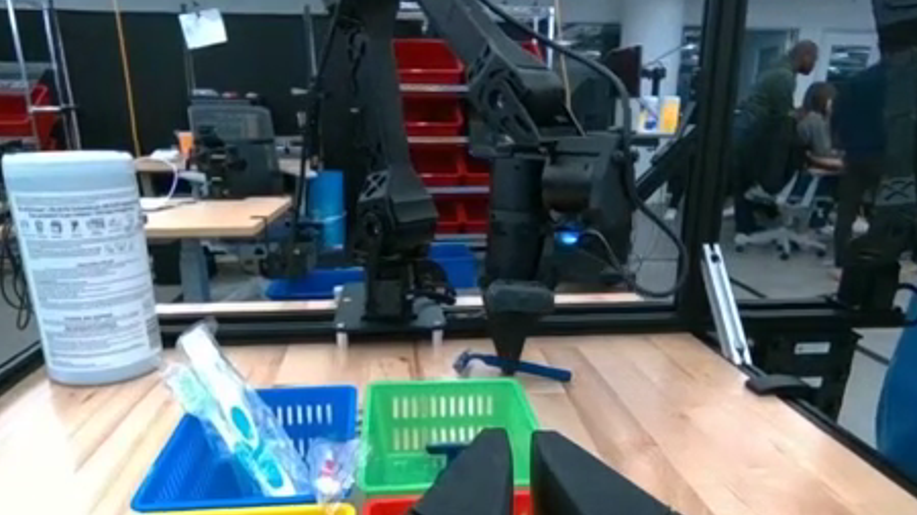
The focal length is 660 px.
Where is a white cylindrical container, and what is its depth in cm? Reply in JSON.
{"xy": [74, 190], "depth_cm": 57.3}
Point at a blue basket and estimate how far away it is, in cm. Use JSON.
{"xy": [192, 483], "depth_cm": 38.8}
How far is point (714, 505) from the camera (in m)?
0.441
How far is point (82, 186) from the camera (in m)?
0.576
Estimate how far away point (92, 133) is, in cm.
382.3
